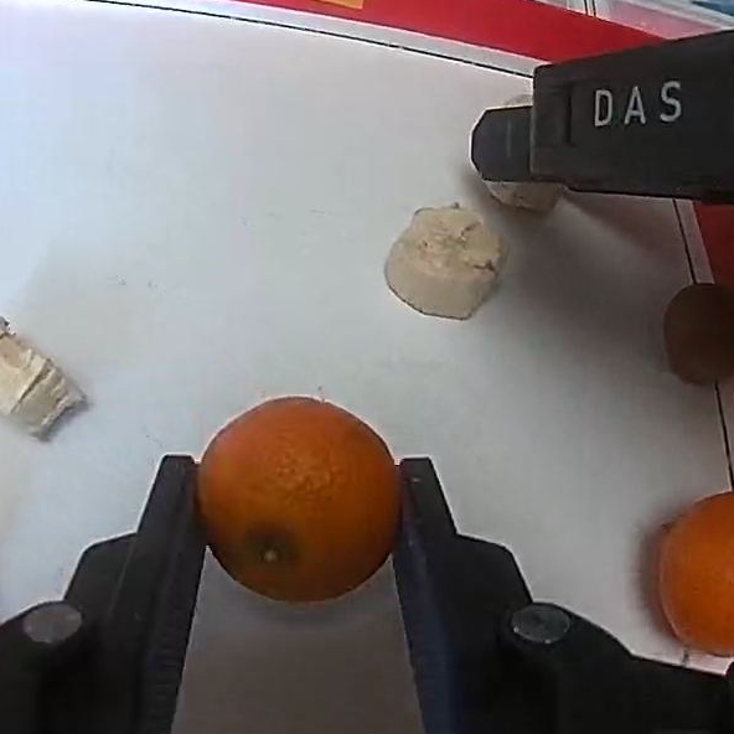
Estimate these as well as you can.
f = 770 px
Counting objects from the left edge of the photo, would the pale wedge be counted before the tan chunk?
yes
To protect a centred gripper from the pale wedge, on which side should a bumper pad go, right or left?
left
